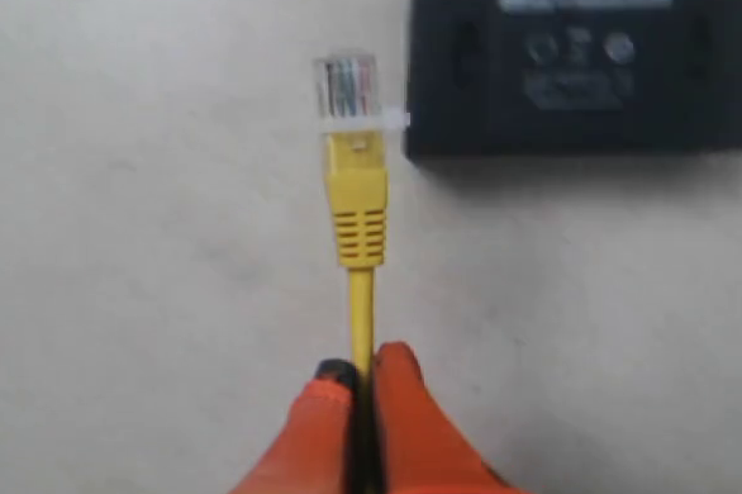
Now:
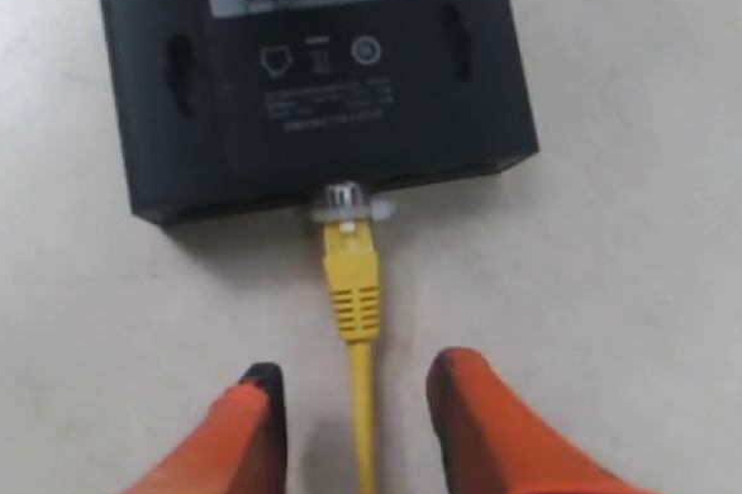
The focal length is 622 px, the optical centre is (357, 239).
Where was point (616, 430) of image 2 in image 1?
out of view
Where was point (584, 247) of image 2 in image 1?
out of view
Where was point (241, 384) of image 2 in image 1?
on the gripper
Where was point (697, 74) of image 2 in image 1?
out of view
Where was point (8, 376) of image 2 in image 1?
[337, 316]
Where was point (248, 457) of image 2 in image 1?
on the gripper
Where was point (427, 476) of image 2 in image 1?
[651, 376]
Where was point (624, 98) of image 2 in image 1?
out of view
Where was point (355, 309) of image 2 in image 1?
moved
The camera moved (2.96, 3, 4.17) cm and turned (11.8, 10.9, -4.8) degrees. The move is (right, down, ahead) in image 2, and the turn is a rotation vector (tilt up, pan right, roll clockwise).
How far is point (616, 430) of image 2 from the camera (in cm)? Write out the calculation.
Match in image 1: out of view, so can't triangulate
Depth by eye ≈ 15.0 cm
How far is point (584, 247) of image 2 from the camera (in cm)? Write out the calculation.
Match in image 1: out of view, so can't triangulate
Depth by eye ≈ 15.4 cm
